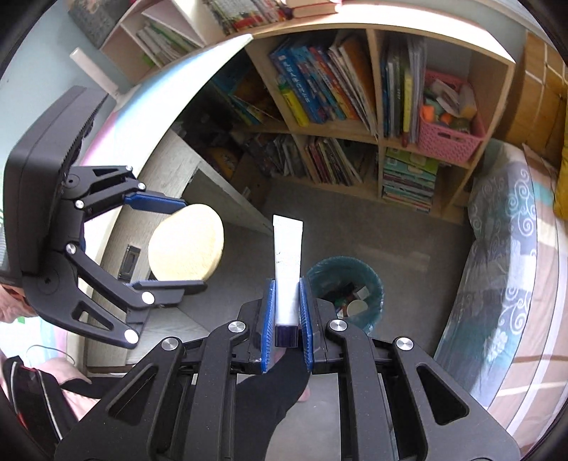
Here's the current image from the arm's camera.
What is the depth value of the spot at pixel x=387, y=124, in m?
The z-distance from the camera to the spot at pixel x=387, y=124 is 0.505m.
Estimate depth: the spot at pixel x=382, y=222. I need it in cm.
The camera is separated from the spot at pixel x=382, y=222 by 84.6cm.
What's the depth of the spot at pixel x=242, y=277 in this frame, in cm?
Measured from the camera, the spot at pixel x=242, y=277 is 92.9cm away.
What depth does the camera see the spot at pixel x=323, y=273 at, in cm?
The z-distance from the camera to the spot at pixel x=323, y=273 is 61.0cm.
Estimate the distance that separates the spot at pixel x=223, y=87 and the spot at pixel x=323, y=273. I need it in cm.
The Euclidean distance from the spot at pixel x=223, y=87 to the spot at pixel x=323, y=273 measures 66.8cm.
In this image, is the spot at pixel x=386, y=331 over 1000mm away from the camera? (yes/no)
No
